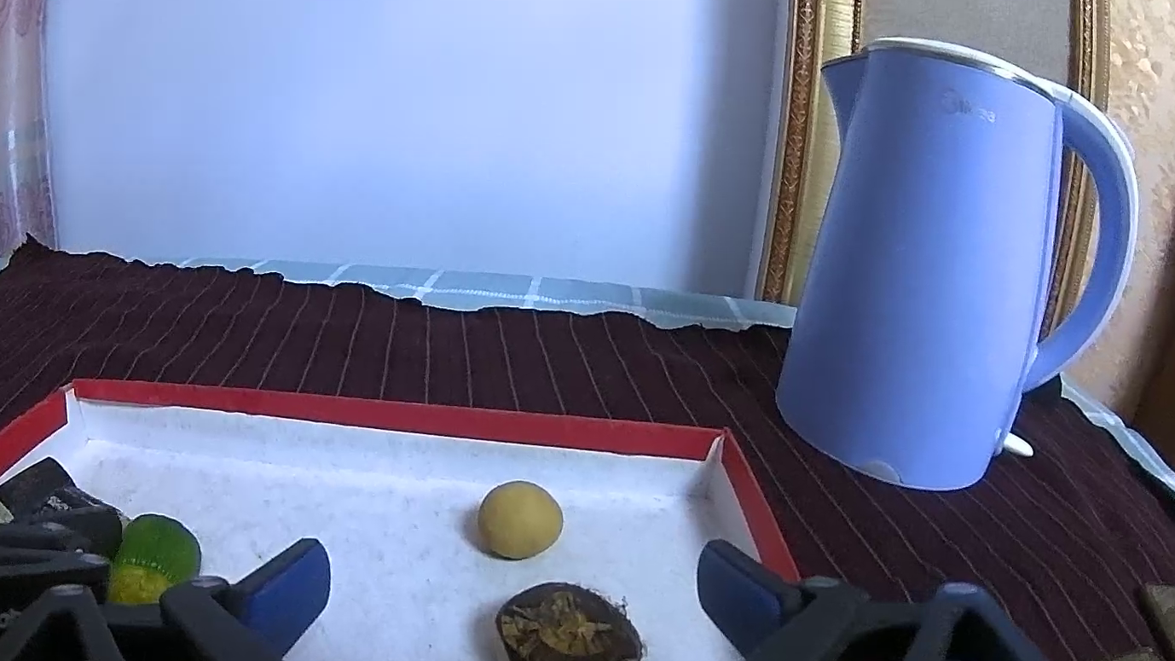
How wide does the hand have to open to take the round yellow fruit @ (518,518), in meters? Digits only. 0.031
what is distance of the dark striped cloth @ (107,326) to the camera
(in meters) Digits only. 0.421
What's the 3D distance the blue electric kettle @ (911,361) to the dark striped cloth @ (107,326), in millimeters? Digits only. 542
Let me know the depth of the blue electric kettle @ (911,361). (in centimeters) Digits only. 28.1
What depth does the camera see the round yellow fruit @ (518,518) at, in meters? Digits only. 0.224
